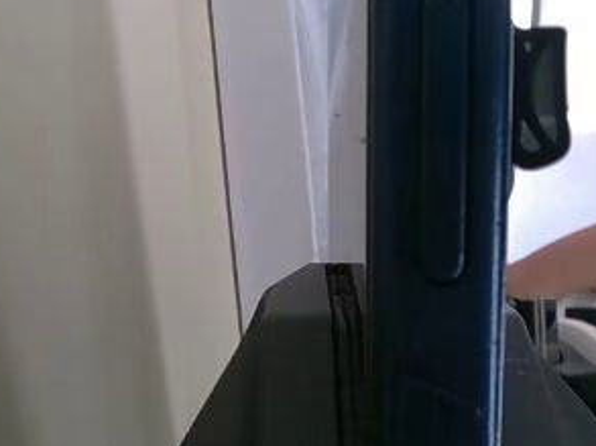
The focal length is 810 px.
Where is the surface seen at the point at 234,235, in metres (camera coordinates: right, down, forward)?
(-0.018, 0.004, 0.236)

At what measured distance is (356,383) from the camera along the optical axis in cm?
7.0

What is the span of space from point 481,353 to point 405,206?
12mm

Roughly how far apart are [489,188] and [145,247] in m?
0.12

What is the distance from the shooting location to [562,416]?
0.07 m

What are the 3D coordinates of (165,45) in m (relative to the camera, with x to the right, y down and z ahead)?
(-0.032, -0.043, 0.195)

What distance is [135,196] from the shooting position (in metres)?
0.17

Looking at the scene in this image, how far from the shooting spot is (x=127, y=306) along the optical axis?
6.16 inches

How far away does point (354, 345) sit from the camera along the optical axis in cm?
7.3

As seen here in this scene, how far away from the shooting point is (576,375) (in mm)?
267

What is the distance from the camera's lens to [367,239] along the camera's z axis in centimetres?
6.2

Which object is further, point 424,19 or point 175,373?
point 175,373

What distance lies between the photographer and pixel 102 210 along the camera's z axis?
0.500ft

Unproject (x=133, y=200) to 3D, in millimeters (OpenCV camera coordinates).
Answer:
(-34, -5, 166)

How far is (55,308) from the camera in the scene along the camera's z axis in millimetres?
131

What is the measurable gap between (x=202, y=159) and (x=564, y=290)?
2.445 feet

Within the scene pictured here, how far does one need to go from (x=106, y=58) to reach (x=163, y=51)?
3.3 centimetres

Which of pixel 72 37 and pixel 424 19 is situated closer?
pixel 424 19

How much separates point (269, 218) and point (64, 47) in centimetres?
10.3

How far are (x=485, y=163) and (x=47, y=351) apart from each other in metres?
0.09
